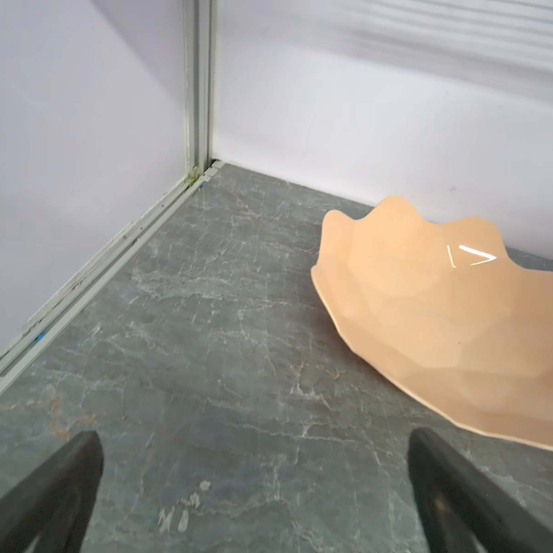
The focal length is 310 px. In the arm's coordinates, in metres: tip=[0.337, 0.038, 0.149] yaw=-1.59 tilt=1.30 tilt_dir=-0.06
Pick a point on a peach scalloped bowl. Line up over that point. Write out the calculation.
Peach scalloped bowl: at (465, 325)
Spot straight below the gripper: (216, 544)
Offset right in the image ≈ 0.243 m
Offset up in the image ≈ 0.162 m
Image right, in the arm's axes = (cos(yaw), sin(yaw)) = (cos(-1.59), sin(-1.59)) = (-0.019, -1.000)
Image up, in the arm's axes = (-sin(yaw), cos(yaw)) = (1.000, -0.019)
Move = offset right × image right + offset up × image up = 0.243 × (-0.019, -1.000) + 0.162 × (1.000, -0.019) = (0.157, -0.246) m
Goal = tip + move = (0.337, 0.038) + (0.157, -0.246) = (0.494, -0.208) m
Length of the move = √(0.157² + (-0.246)²) = 0.292 m
Lined up already (within 0.02 m)? 0.292 ≥ 0.02, so no
